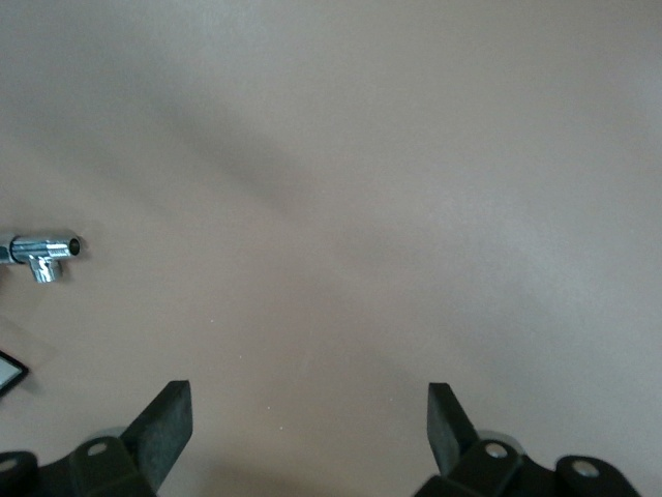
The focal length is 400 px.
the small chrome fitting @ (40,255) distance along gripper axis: 159 millimetres.
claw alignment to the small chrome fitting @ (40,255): 226 millimetres left, 47 millimetres up.
